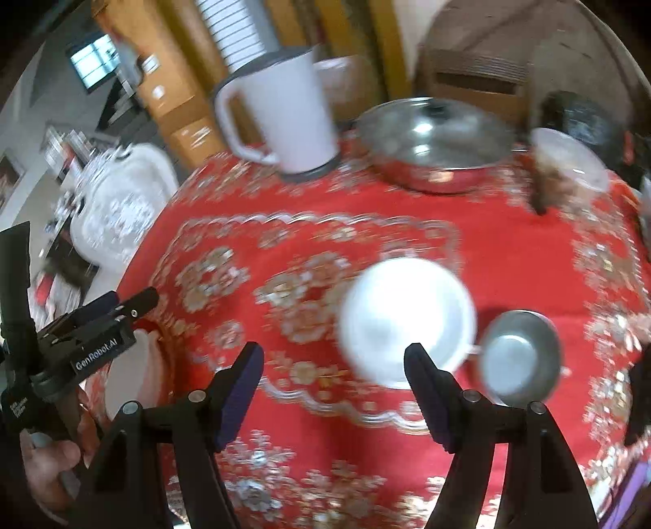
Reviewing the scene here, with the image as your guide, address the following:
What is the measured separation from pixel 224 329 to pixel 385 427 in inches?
9.79

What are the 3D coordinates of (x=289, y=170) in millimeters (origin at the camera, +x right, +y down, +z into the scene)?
(-82, -211, 446)

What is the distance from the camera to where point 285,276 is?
1.144 ft

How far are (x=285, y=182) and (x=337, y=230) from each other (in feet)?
0.622

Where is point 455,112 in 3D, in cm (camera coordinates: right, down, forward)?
(23.8, -32.3, 35.9)

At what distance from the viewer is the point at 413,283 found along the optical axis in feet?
0.859

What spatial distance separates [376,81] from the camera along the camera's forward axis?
0.789m

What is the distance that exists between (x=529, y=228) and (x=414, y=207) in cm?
19.0

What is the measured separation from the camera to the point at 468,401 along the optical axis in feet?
0.233

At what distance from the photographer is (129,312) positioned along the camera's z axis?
13.7 cm

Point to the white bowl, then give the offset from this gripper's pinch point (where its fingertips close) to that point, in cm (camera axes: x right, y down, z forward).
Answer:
(407, 321), offset (8.2, 1.0, 14.0)

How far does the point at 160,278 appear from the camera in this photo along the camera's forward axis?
432 mm

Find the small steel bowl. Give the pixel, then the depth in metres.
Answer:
(519, 358), 0.209 metres

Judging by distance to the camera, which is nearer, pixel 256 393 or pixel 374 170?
pixel 256 393

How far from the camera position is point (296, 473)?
215 millimetres

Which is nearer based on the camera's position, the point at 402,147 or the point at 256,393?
the point at 256,393

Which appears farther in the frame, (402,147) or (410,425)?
(402,147)

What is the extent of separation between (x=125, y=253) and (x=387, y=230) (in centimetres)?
97.1

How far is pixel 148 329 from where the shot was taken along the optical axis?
0.310m
